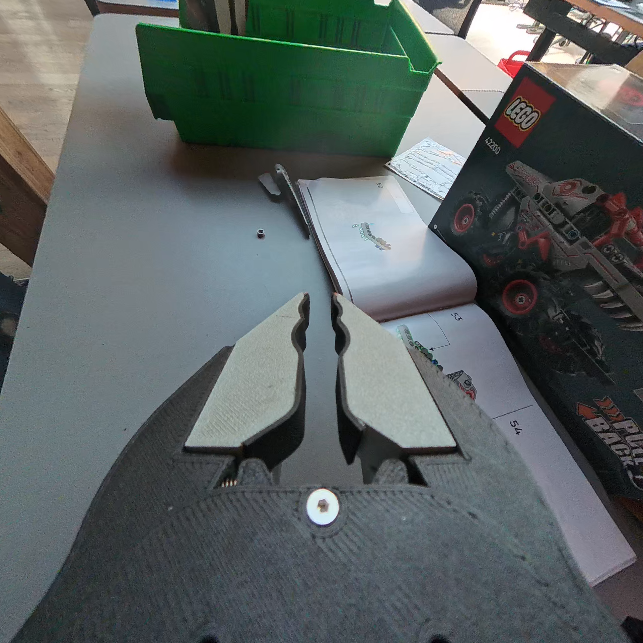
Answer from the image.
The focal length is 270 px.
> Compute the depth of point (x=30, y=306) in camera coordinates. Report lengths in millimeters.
203
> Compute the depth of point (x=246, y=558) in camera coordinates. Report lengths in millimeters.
43
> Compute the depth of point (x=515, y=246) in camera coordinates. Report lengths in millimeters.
206
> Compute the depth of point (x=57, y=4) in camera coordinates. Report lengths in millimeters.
2352
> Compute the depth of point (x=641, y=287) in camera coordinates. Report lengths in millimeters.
147
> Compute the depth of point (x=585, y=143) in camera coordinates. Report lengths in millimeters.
155
